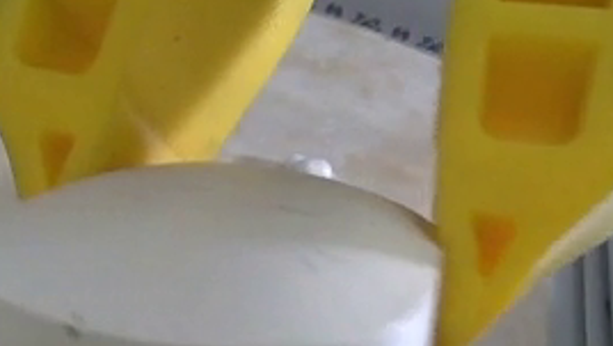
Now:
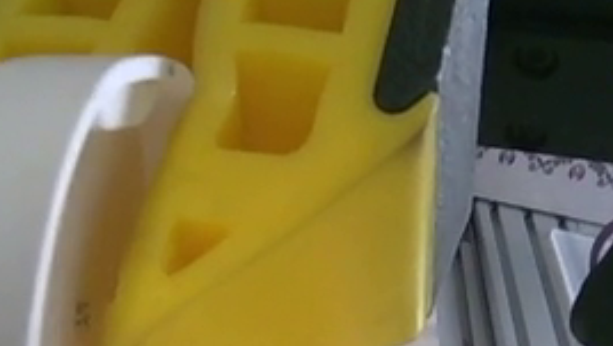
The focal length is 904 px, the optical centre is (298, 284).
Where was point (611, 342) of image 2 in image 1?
out of view
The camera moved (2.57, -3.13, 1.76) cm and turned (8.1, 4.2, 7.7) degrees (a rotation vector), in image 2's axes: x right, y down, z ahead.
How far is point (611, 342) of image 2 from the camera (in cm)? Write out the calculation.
Match in image 1: out of view, so can't triangulate
Depth by eye: about 43.5 cm
